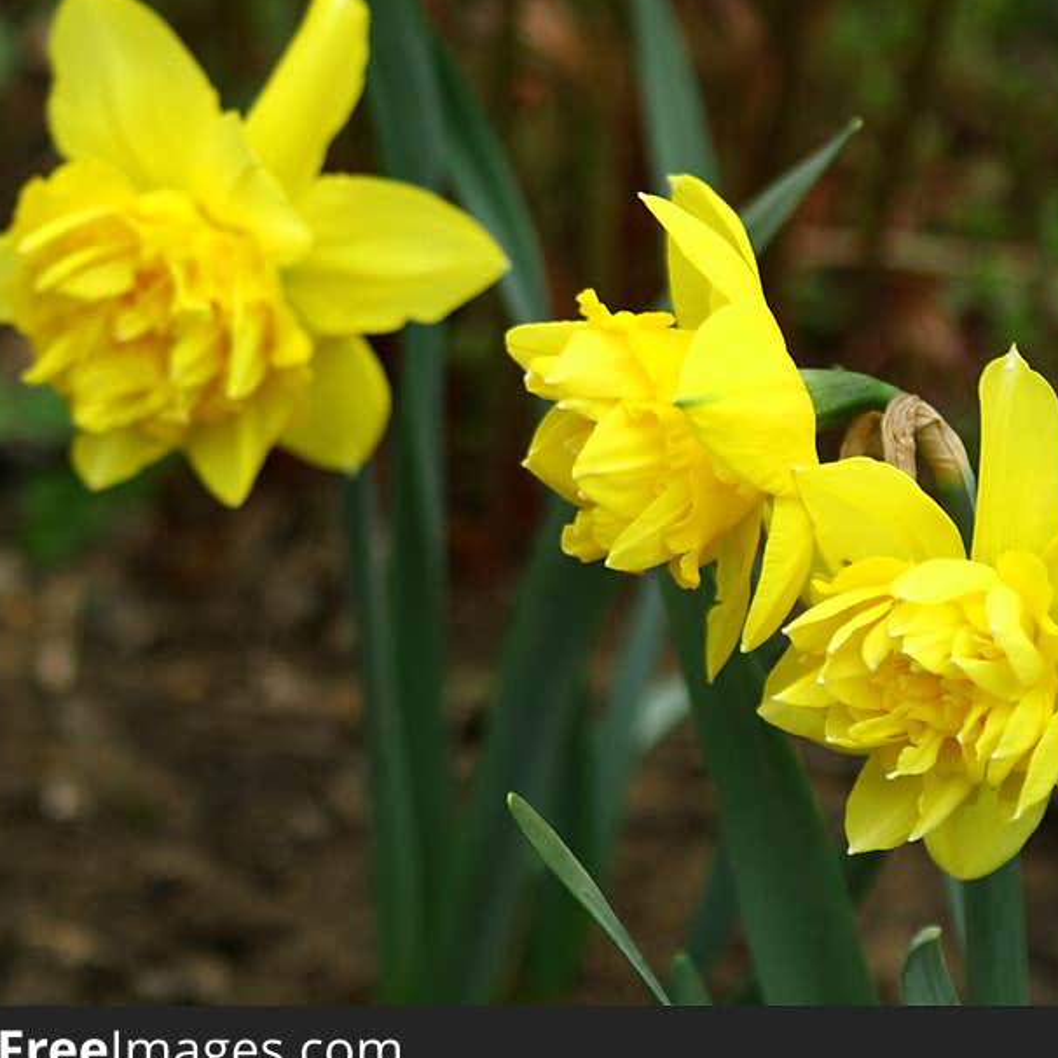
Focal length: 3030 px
What's nearer the camera in this picture, the daffodil petal at 386,257 or the curved leaf blade at 582,887?
Looks like the curved leaf blade.

What gripper opening do I need for the daffodil petal at 386,257?
Close to 26 millimeters.

Any idea how wide the blade-shaped leaf at 383,756 is?
About 8 millimeters.

Tell me the width of the green leaf at 421,585 in the real world.
Around 11 millimeters, I'd say.

